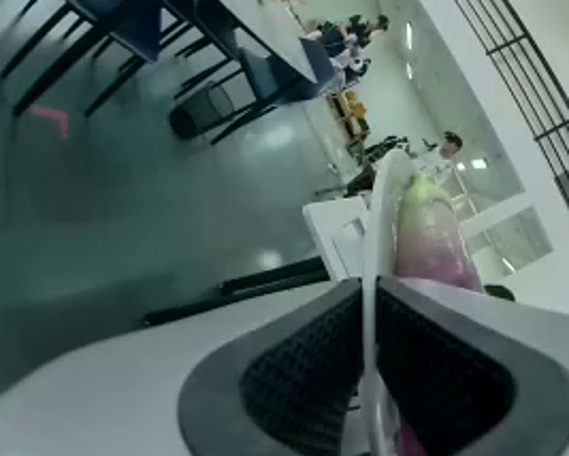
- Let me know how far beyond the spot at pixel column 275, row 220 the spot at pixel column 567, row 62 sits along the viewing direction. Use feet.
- 2.8 feet.
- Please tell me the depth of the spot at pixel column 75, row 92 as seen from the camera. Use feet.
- Somewhere near 3.7 feet.
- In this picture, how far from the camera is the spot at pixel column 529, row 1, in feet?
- Its depth is about 10.8 feet.
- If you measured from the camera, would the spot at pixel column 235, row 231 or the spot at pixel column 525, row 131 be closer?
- The spot at pixel column 235, row 231, it seems.
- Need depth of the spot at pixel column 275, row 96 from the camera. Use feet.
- Roughly 5.5 feet from the viewpoint.
